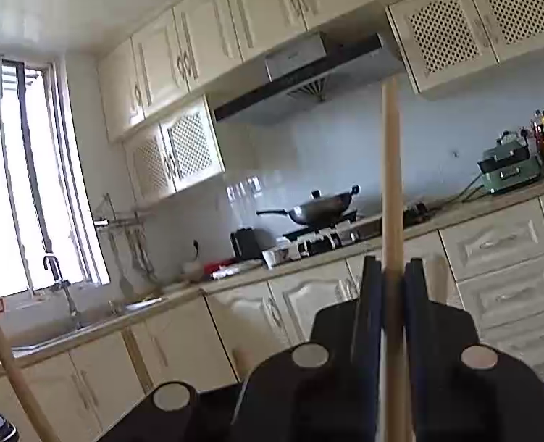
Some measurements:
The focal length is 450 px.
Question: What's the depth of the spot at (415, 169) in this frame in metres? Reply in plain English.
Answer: About 2.04 meters.

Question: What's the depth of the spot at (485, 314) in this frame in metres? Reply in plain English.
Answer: About 1.52 meters.

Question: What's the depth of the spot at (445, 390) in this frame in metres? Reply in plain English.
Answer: About 0.08 meters.

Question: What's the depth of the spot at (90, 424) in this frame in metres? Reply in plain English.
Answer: About 1.41 meters.

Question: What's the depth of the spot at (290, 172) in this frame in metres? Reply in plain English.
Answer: About 2.37 meters.

